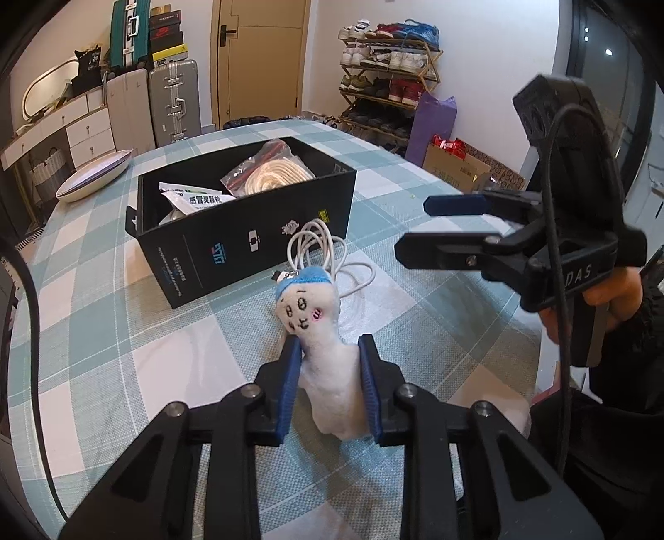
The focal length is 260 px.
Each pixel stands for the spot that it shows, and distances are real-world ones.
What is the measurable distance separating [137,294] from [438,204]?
276 mm

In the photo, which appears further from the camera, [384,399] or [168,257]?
[168,257]

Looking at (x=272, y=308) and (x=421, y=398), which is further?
(x=272, y=308)

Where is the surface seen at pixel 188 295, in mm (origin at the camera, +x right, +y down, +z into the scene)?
(-110, 15, 176)

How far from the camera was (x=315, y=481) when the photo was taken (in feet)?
0.351

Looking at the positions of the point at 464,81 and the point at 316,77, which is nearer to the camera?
the point at 464,81

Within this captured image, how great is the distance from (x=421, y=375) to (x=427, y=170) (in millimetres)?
1312

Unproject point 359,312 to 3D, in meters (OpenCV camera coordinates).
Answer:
(0.022, 0.028, 0.193)

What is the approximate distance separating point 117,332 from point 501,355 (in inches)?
12.58

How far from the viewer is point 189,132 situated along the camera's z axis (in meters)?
1.383

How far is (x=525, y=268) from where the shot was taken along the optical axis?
0.243 ft

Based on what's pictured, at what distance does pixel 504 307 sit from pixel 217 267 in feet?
0.860

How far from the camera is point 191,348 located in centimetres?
15.5

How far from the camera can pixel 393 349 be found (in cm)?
17.3

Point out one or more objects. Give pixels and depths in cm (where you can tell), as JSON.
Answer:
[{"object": "black box", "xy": [257, 245], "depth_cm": 19.1}, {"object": "doll", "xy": [328, 366], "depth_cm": 11.1}, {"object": "checked tablecloth", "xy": [104, 332]}]

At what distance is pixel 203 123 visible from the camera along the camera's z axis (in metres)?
1.781

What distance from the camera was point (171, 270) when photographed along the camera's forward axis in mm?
153

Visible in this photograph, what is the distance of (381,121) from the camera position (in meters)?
1.413
